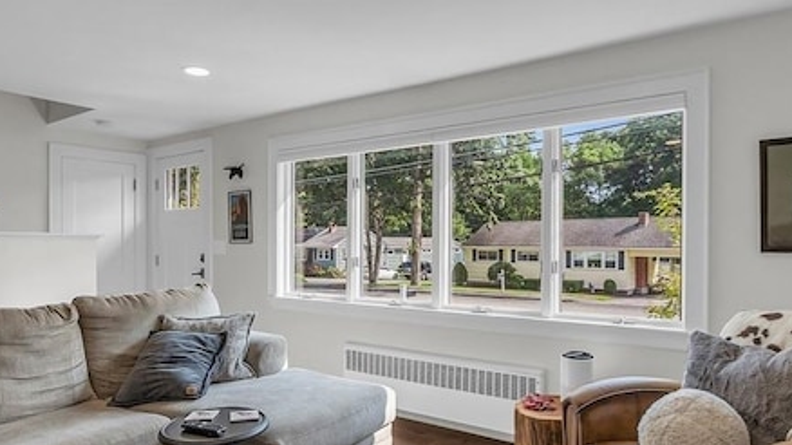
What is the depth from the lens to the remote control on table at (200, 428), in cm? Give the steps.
Opposite edges: (181, 425), (224, 431)
Physical size across the line of sight ≈ 15.5 cm
Size in pixels = √((224 - 181)² + (431 - 425)²) = 43 px
Focal length ≈ 540 px
Depth = focal length × physical size / size in pixels = 540 × 15.5 / 43 = 194.7 cm
